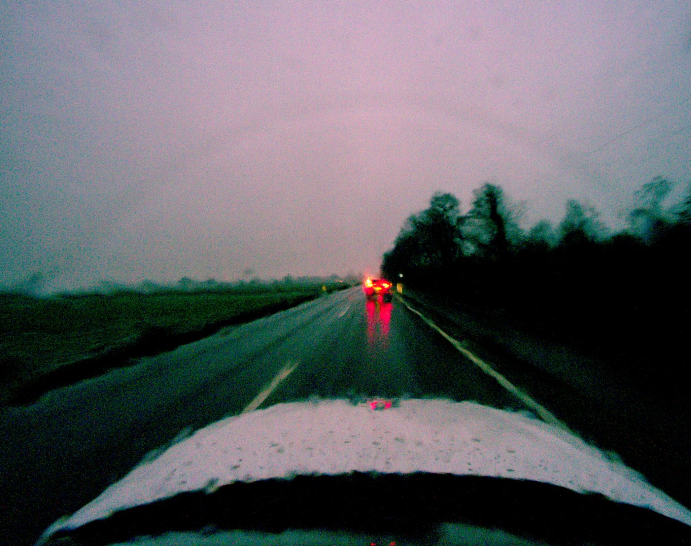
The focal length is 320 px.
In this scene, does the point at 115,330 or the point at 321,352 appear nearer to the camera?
the point at 321,352

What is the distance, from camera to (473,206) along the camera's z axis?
2872 centimetres

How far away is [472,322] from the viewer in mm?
12023

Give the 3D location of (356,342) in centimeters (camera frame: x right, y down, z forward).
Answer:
(30, 169, 791)

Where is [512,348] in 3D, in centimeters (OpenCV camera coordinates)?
(401, 179, 734)

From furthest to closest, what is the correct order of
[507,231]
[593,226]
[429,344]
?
[593,226]
[507,231]
[429,344]

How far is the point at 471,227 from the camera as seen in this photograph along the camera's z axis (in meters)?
30.9

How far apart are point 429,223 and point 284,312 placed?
30.8 m

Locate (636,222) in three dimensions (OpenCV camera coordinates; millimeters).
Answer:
(7997, -1374, 8169)

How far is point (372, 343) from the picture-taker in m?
7.53

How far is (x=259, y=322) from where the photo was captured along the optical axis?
13476 mm

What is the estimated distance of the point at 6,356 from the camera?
1404cm

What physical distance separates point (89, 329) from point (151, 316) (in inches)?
326

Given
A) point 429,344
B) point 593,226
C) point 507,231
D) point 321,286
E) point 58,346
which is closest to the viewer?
point 429,344

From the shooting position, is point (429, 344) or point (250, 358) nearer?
point (250, 358)

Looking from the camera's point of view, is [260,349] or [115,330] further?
[115,330]

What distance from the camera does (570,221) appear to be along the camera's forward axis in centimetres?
4296

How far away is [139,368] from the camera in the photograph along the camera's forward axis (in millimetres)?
7083

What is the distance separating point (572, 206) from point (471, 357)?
4892 centimetres

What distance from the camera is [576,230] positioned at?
4230 centimetres

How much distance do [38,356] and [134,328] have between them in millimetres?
8047

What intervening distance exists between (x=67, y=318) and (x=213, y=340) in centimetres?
3261

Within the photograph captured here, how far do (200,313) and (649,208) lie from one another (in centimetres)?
4937
